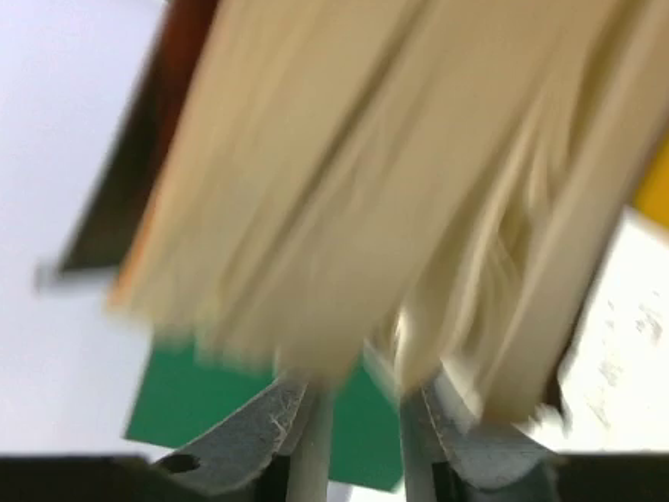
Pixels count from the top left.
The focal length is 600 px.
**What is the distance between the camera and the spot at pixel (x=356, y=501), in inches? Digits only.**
31.4

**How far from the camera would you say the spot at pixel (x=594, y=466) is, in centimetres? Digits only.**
3.7

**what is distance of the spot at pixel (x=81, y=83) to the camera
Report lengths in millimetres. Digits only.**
765

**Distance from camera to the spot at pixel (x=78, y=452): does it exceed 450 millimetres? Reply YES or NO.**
YES.

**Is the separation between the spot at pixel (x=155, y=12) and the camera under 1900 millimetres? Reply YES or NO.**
YES.

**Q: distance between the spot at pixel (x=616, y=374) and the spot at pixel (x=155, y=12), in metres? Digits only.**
0.686

